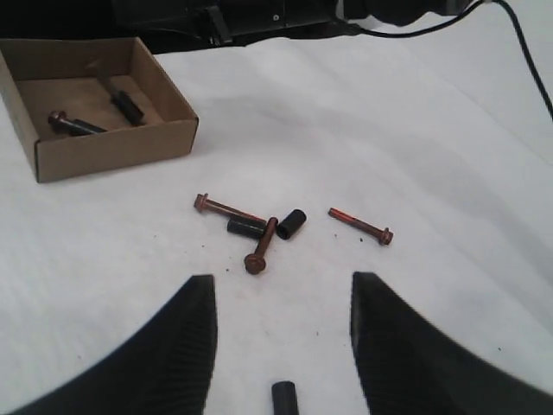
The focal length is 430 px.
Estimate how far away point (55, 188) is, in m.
0.383
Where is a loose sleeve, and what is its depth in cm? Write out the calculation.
Position in the image: (285, 399)
Edge pixels: (272, 399), (297, 397)
Apparent size = √((297 − 272)² + (399 − 397)²) = 25 px
Physical size ≈ 1.7 cm
Distance = focal length × physical size ÷ apparent size = 430 × 1.7 ÷ 25 = 29.2 cm
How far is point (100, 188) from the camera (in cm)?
39.9
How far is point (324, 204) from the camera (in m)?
0.484
